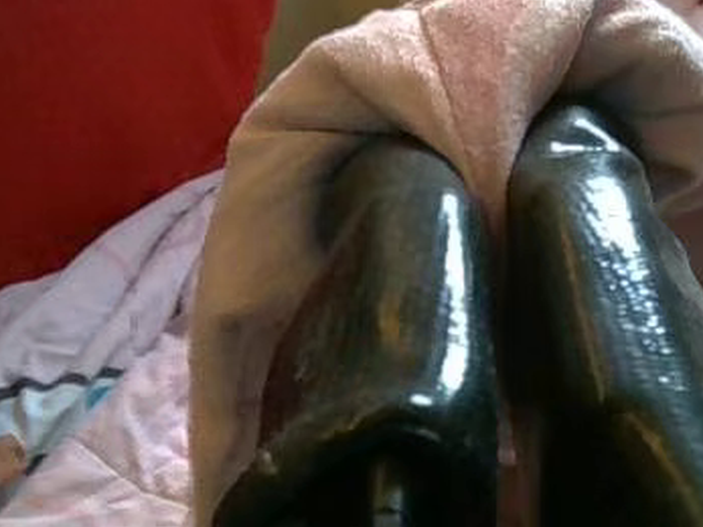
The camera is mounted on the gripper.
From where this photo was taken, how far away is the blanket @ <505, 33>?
~8 cm
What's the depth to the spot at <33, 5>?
~62 cm
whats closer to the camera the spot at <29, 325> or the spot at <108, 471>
the spot at <108, 471>
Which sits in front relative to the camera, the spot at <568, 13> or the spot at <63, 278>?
the spot at <568, 13>
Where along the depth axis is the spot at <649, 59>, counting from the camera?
~9 cm
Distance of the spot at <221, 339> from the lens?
~10 cm
